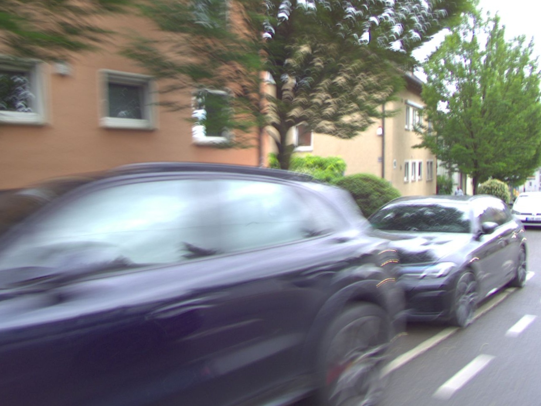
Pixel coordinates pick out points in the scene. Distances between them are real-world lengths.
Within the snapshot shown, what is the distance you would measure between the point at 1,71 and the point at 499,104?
18.3 metres

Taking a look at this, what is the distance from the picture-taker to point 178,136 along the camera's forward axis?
33.6 ft

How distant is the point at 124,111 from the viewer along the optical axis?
9.26m

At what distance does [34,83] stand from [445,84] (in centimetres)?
1689

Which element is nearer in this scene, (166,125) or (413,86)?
(166,125)

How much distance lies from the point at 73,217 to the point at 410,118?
23984mm

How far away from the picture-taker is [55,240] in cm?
339

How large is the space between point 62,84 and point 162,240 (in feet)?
19.0

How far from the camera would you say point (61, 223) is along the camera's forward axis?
1.84 metres

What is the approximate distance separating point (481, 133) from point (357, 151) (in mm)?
5519

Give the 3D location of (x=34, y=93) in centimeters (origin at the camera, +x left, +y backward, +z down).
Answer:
(455, -778, -203)

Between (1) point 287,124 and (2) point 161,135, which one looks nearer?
(1) point 287,124

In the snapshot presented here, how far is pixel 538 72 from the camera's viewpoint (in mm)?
17489

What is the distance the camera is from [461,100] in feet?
72.5

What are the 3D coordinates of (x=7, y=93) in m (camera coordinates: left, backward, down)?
(6.42, -9.77, -2.56)

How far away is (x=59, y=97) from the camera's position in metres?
7.93

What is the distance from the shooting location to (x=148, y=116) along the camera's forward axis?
9750 millimetres

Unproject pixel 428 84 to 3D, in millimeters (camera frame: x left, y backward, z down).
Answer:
(-6880, -20157, -5073)

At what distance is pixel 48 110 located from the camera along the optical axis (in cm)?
778

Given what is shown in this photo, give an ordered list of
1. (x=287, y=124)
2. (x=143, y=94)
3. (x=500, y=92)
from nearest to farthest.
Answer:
(x=287, y=124) < (x=143, y=94) < (x=500, y=92)

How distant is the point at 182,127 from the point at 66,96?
2.93 meters

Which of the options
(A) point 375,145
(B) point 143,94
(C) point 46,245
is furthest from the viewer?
(A) point 375,145

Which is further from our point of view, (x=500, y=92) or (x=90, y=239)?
(x=500, y=92)
